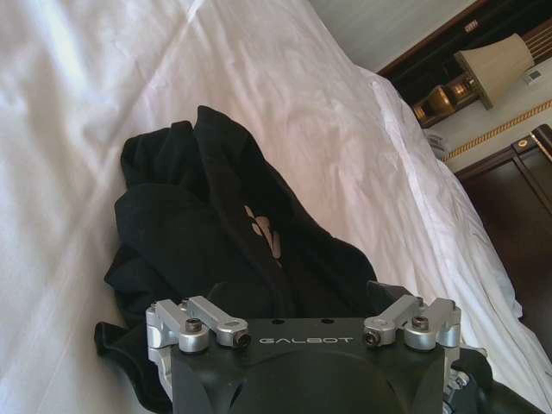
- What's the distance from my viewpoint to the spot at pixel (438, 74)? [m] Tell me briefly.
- About 3.25 meters.
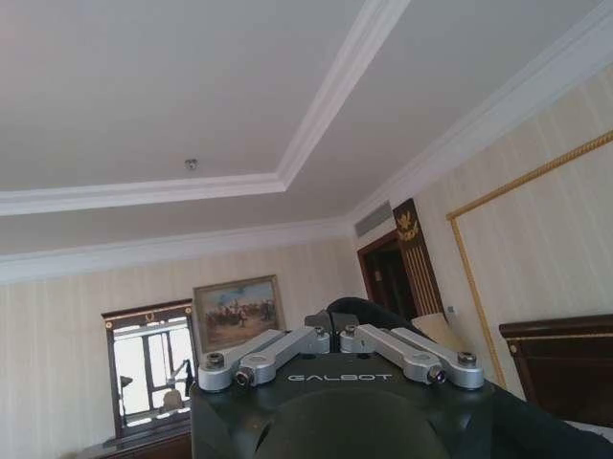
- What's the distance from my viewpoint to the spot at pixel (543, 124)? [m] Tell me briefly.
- About 2.02 meters.
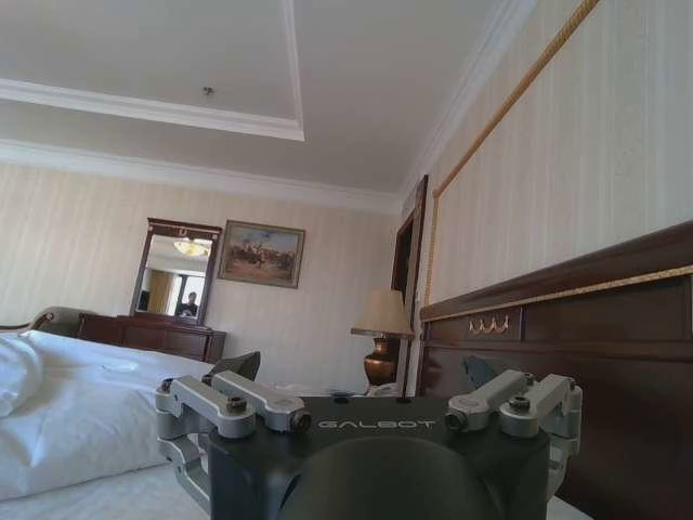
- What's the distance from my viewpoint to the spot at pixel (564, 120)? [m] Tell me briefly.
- About 1.28 meters.
